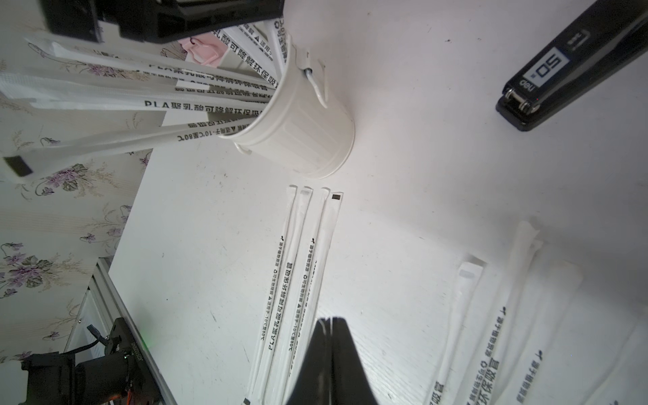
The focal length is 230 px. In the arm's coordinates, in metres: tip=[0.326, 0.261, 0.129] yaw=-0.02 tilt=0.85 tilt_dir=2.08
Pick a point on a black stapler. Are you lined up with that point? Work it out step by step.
Black stapler: pixel (577, 61)
Spot straight below the gripper: (398, 295)
Gap right in the picture ~ 0.125 m
Gap up in the picture ~ 0.138 m
Picture right, in the arm's axes = (cos(yaw), sin(yaw)) = (cos(-0.02), sin(-0.02)) = (1.000, -0.020)
Picture up, in the arm's axes = (-sin(yaw), cos(yaw)) = (0.020, 1.000)
Move = gap right * picture right + gap up * picture up = 0.125 * (1.000, -0.020) + 0.138 * (0.020, 1.000) = (0.128, 0.136) m
Goal = tip + move = (0.326, 0.261) + (0.128, 0.136) = (0.454, 0.397) m
Distance to move = sqrt(0.128**2 + 0.136**2) = 0.187 m
Lined up (within 0.02 m)? 0.187 >= 0.02, so no
